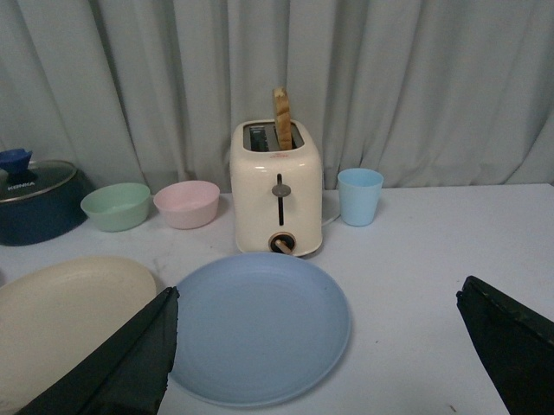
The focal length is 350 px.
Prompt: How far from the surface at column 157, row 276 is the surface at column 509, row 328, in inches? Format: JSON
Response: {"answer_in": 19.4}

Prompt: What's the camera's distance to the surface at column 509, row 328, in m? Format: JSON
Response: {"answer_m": 0.080}

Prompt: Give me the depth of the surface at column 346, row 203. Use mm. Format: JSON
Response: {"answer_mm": 594}

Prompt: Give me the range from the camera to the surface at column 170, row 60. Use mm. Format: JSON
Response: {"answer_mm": 576}

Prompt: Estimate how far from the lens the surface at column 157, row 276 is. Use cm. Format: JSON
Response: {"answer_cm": 50.9}

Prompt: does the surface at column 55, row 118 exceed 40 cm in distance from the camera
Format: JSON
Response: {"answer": true}

